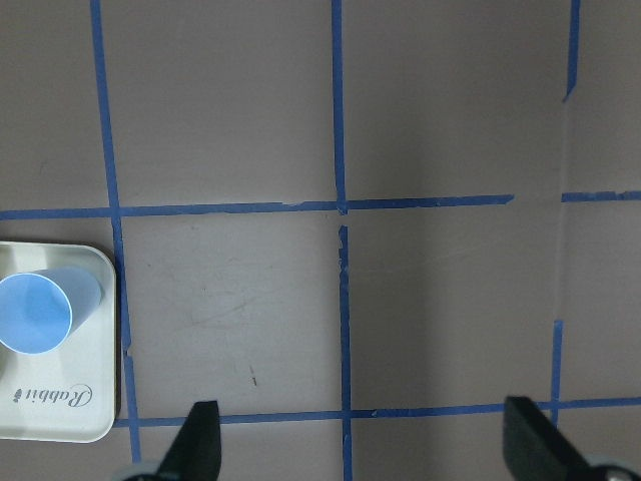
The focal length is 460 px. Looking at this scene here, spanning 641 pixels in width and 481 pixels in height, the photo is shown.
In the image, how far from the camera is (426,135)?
0.490 metres

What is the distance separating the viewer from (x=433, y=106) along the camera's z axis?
48.6cm

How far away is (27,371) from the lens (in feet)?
1.688

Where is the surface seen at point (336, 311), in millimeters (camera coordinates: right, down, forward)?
(14, 76, 516)

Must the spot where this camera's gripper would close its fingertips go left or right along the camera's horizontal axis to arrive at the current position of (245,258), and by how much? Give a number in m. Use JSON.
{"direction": "left", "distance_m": 0.097}

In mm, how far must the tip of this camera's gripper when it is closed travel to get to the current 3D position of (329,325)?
359

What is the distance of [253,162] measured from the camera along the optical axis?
0.490 m

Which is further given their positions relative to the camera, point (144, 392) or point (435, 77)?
point (144, 392)

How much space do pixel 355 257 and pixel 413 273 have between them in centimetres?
6.7

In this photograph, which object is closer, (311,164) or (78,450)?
(311,164)

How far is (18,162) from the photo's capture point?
484mm

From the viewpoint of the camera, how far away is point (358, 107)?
485mm

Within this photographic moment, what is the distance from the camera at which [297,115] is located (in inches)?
19.07

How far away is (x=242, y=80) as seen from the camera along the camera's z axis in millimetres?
478

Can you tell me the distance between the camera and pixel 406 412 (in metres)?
0.535

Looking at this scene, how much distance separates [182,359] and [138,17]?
362mm

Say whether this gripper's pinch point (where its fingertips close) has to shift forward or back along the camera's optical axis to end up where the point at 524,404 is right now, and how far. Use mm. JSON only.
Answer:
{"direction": "back", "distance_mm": 23}

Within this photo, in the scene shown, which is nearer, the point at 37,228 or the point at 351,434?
the point at 37,228

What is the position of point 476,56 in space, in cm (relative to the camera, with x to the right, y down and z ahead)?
(15.8, -19.2, 48.0)

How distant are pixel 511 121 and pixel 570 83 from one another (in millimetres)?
73

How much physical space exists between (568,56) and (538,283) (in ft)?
0.794

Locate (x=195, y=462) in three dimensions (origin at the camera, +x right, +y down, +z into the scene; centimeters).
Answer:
(-3.3, 5.7, 11.9)

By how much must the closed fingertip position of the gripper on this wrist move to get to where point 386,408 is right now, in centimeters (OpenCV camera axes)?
(6.0, 13.3, 37.4)

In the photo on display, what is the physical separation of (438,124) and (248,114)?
0.199 meters

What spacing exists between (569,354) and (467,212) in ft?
0.672
